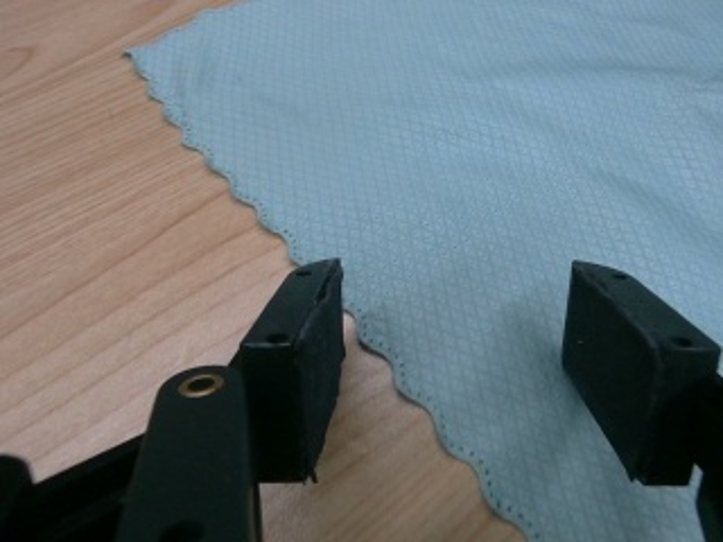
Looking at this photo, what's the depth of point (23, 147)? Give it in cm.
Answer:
approximately 15.0cm
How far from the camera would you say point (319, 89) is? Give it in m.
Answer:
approximately 0.157m
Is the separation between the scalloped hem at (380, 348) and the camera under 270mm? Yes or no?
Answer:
yes
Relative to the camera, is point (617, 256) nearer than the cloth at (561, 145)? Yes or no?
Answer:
yes
